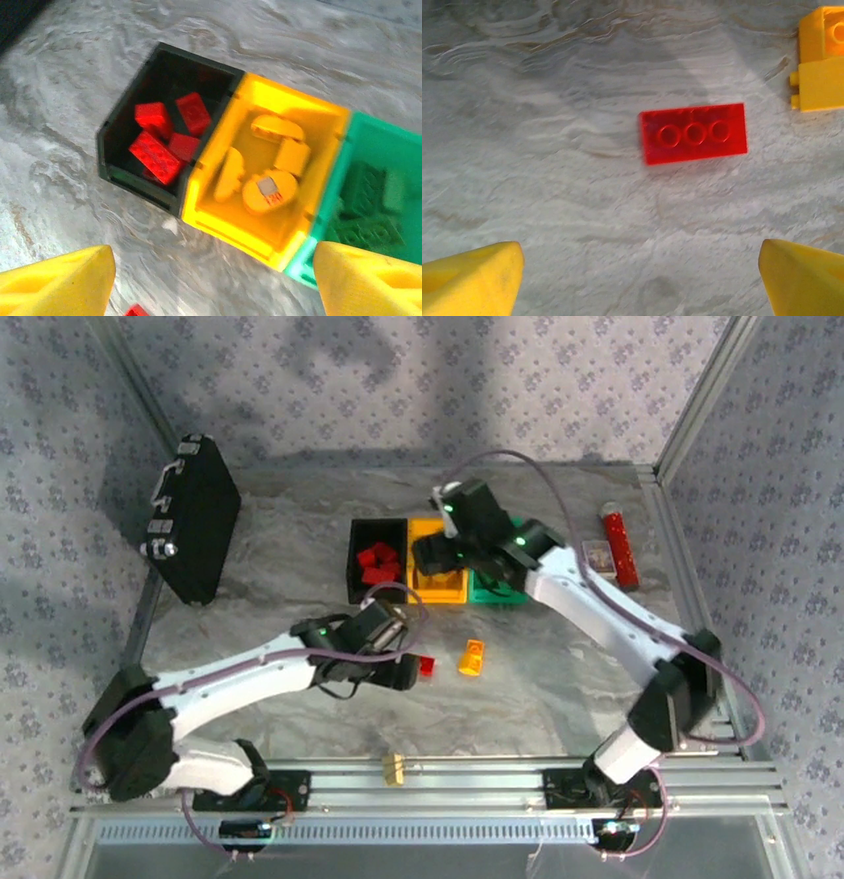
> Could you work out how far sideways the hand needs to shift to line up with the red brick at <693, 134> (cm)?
Right by 3.3 centimetres
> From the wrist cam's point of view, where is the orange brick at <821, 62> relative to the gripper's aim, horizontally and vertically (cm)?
Right by 11.5 centimetres, up by 5.6 centimetres
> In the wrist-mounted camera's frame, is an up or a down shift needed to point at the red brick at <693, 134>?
Up
